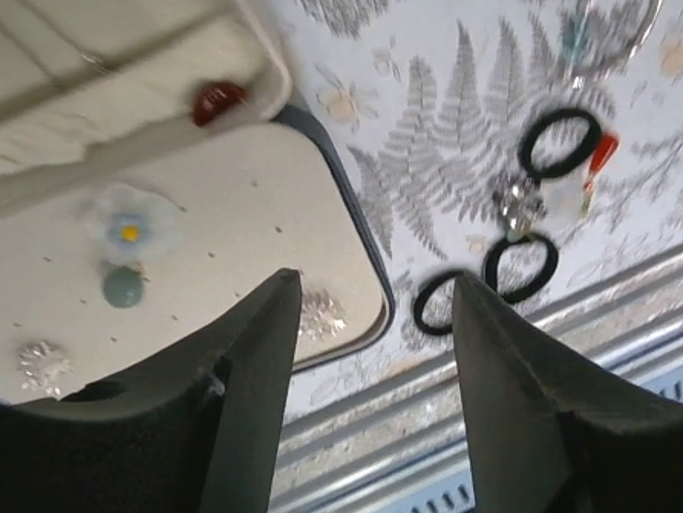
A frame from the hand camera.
> Measuring the red drop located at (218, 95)'s sideways offset from the gripper along the camera's left-to-right axis, is it negative or positive? Return JSON.
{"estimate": "negative"}
> Which sideways error, right or left from the camera's view, does the gripper have when the grey-blue bead located at (123, 287) is the reference? Return JSON.
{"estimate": "right"}
> Would an arrow drawn from the gripper pointing toward the grey-blue bead located at (123, 287) aim to the right or left? Return JSON.
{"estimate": "left"}
> If you crop this photo from the bottom edge upward, is the grey-blue bead located at (123, 287) the last of the two to be cut away, compared with the red drop? Return JSON.
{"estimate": "no"}
> In a 1x2 grid whose cells are indexed by decreasing x, which cell contains the sparkly flower located at (129, 224), column 0 or column 1? Return JSON.
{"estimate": "column 1"}
> In top-left-origin pixel coordinates, is the y of the red drop minus the y of the sparkly flower located at (129, 224) positive or negative? Return JSON.
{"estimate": "negative"}
